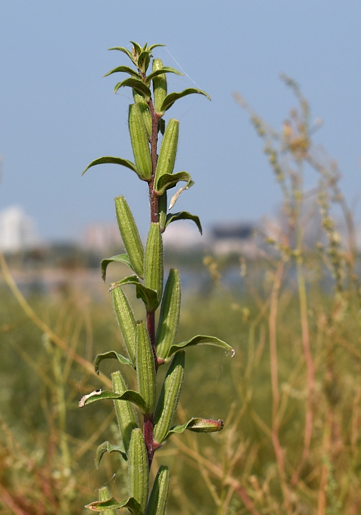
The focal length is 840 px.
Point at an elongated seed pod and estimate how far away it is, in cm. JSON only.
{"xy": [168, 397], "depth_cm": 25.7}
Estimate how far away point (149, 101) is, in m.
0.27
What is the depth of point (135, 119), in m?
0.26
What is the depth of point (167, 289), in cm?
26.5
